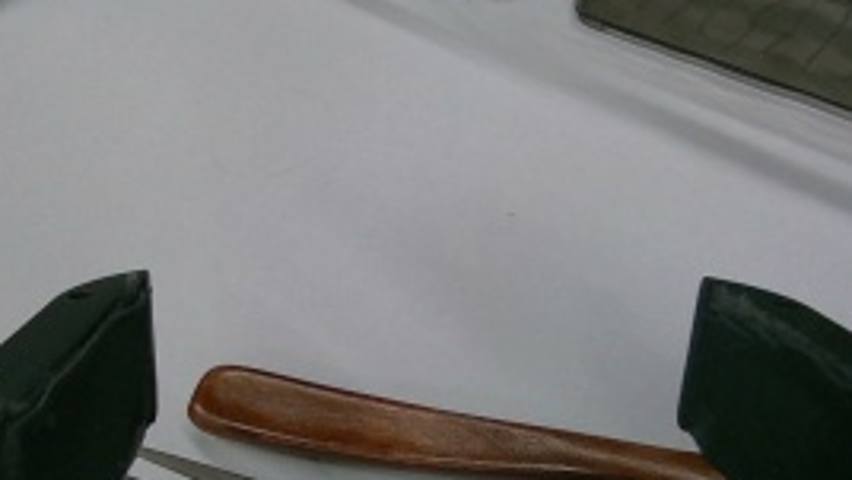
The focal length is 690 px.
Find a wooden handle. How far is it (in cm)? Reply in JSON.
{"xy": [259, 408], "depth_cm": 14.7}
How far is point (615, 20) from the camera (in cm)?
20.7
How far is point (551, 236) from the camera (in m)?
0.168
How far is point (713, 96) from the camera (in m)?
0.187
